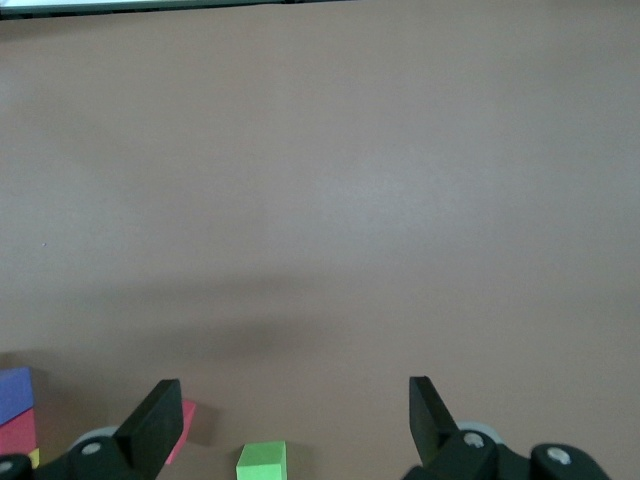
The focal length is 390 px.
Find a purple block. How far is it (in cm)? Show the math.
Pixel: (16, 392)
Opposite edges: (17, 368), (17, 416)
Apparent size = 416 - 368 = 48 px
Actual size ≈ 6.5 cm
Depth = focal length · actual size / apparent size = 390 · 6.5 / 48 = 52.8 cm
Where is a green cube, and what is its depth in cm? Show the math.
Pixel: (263, 460)
Opposite edges: (239, 460), (285, 460)
Apparent size = 285 - 239 = 46 px
Actual size ≈ 6.4 cm
Depth = focal length · actual size / apparent size = 390 · 6.4 / 46 = 54.3 cm
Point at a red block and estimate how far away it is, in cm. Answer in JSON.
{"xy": [18, 430], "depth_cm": 54.3}
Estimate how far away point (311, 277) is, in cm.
57.0
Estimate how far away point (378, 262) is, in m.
0.569
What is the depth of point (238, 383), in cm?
57.4
